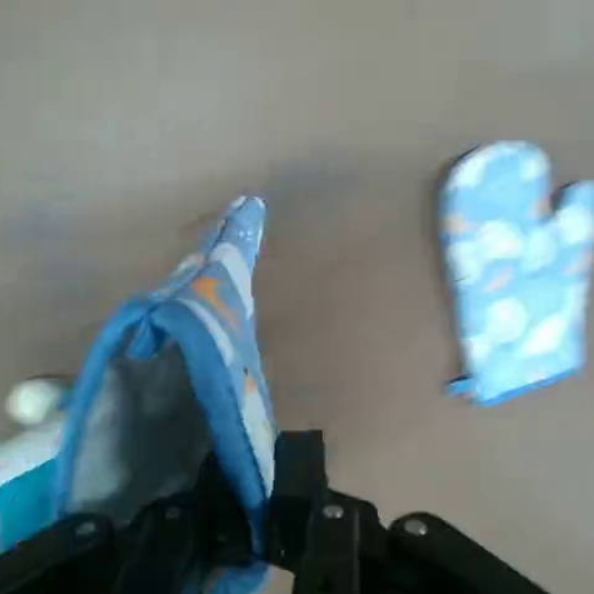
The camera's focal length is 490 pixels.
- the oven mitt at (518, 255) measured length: 25.8 cm.
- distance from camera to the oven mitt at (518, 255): 46.8 cm.
